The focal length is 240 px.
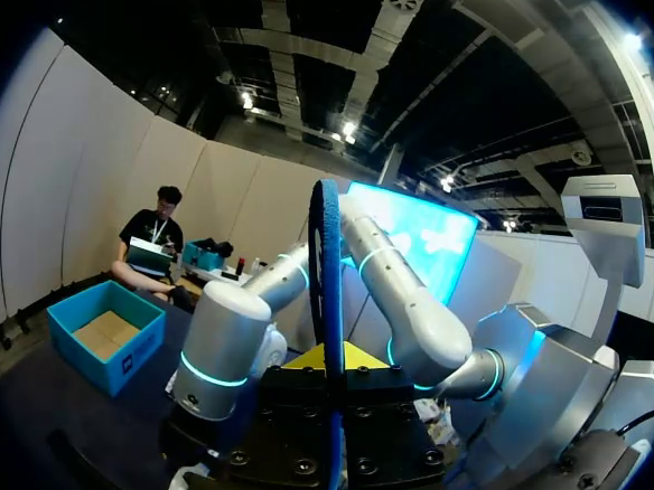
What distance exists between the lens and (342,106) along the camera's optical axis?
4680 mm

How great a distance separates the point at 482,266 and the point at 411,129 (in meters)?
3.668

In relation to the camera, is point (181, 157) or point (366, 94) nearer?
point (181, 157)

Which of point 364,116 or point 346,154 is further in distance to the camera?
point 346,154

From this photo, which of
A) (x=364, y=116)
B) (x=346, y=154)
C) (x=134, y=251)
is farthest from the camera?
(x=346, y=154)

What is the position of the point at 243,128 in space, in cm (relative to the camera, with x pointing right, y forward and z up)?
(-265.0, 649.3, 368.9)

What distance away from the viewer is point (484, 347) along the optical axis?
0.449 m

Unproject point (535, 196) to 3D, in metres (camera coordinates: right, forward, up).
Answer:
(5.104, 4.037, 1.267)

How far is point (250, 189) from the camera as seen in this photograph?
7.786 ft

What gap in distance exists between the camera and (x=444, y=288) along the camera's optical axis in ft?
4.664

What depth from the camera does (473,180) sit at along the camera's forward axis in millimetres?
5180

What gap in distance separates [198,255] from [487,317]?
193.8cm

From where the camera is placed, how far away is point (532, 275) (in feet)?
6.222

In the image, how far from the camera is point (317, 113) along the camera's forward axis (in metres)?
5.305

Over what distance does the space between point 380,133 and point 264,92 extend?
311.9 centimetres

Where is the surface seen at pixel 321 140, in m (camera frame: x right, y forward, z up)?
(-0.168, 6.446, 3.057)

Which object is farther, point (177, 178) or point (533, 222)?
point (533, 222)

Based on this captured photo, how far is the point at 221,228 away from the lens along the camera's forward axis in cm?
240.0

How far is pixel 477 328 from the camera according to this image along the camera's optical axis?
0.508m

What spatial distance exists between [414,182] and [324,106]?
3358 millimetres

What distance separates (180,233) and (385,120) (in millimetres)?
4577

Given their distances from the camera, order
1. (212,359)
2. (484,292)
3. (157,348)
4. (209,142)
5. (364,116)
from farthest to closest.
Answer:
(364,116), (209,142), (484,292), (157,348), (212,359)

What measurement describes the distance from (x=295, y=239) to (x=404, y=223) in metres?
1.101
